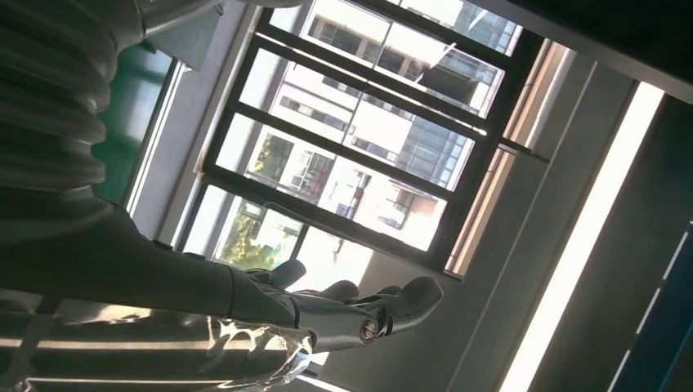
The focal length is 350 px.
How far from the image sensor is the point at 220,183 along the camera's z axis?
105.99 inches
